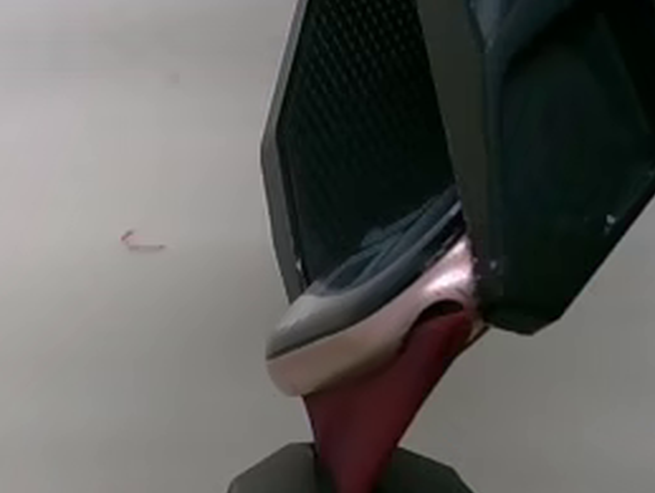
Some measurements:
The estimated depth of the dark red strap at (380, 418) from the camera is 80 millimetres.
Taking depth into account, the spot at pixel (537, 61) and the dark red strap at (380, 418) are 30 millimetres apart.
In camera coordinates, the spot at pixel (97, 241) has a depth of 252 millimetres.
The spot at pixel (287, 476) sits 77 millimetres from the camera.
